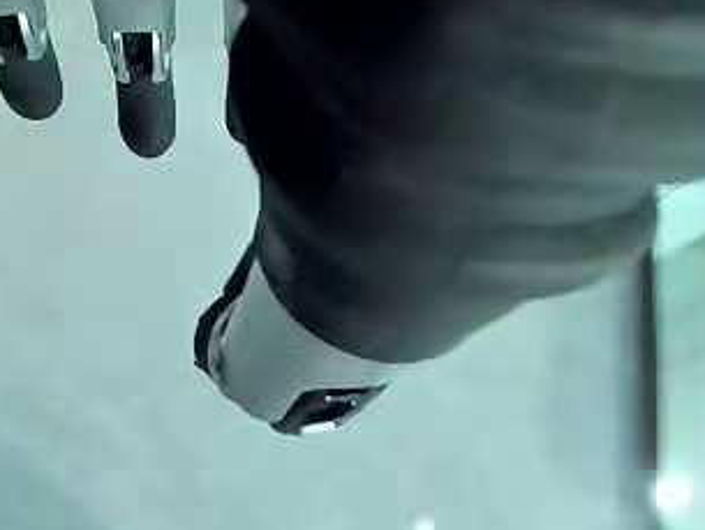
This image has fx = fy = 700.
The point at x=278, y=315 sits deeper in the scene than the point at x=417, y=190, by twenty-one millimetres.
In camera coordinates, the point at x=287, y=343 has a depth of eighty-six millimetres.
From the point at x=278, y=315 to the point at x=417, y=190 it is twenty-nine millimetres.
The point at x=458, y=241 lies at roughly sixty-seven millimetres from the camera.
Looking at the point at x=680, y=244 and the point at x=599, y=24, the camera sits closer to the point at x=599, y=24.
